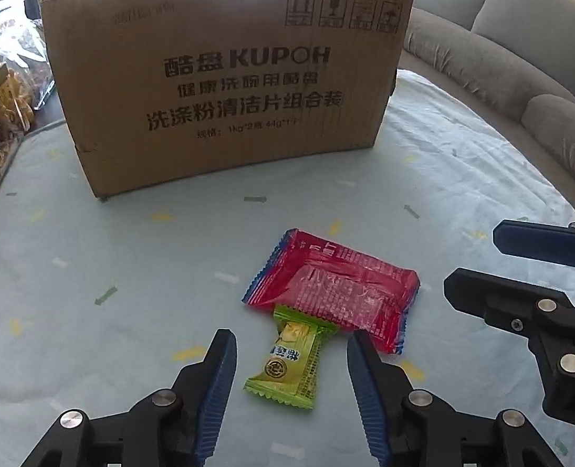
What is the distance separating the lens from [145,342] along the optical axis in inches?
5.64

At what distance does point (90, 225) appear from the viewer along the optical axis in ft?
0.631

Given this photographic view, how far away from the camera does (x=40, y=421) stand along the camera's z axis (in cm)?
10.5

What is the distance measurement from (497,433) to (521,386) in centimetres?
11.3

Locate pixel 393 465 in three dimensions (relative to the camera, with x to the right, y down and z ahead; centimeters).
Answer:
(2.6, 5.5, 6.0)

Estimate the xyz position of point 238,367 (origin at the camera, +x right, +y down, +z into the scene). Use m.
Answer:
(-0.023, 0.062, 0.140)

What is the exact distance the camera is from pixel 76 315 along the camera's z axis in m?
0.148

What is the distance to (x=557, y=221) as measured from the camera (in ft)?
0.759

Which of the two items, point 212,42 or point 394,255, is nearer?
point 212,42

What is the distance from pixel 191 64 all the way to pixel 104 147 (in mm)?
76

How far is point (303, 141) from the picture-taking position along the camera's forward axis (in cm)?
23.9

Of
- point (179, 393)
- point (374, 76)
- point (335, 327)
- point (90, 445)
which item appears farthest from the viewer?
point (374, 76)

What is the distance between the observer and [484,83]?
0.737 m

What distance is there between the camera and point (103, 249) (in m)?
0.180

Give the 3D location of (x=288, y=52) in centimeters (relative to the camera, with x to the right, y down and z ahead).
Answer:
(0.0, -11.2, 17.8)

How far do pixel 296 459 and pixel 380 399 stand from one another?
6.6 centimetres

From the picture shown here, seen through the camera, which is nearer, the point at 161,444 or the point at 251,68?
the point at 161,444

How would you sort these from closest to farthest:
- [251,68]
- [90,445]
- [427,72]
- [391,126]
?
1. [90,445]
2. [251,68]
3. [391,126]
4. [427,72]

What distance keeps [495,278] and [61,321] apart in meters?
0.212

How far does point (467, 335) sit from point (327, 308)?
0.280ft

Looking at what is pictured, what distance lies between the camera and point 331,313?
14.7cm

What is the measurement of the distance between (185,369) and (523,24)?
1.698m
